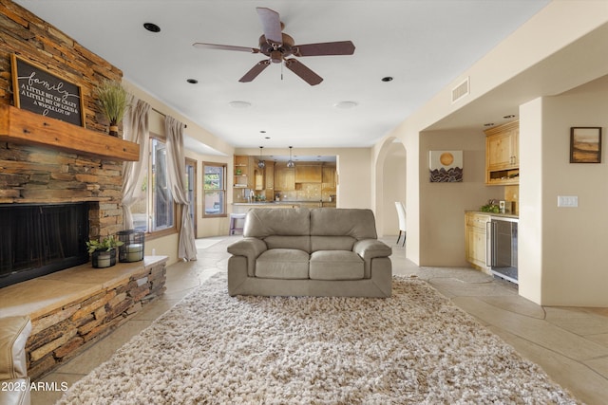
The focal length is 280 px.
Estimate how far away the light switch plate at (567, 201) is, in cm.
307.4
